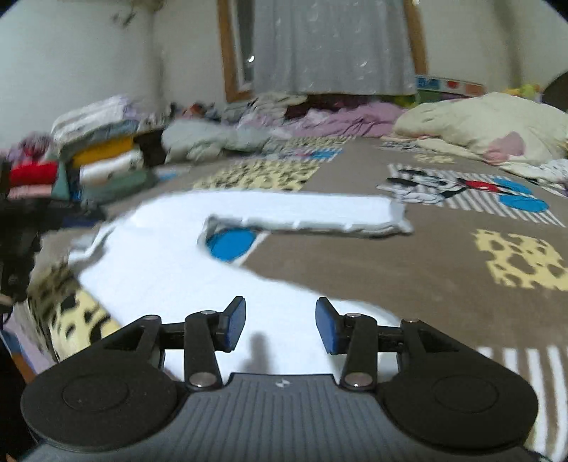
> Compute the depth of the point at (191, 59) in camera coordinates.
1780 millimeters
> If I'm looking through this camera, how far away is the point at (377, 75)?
1359 millimeters
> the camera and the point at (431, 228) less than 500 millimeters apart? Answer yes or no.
Yes
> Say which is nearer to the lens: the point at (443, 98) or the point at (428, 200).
The point at (428, 200)
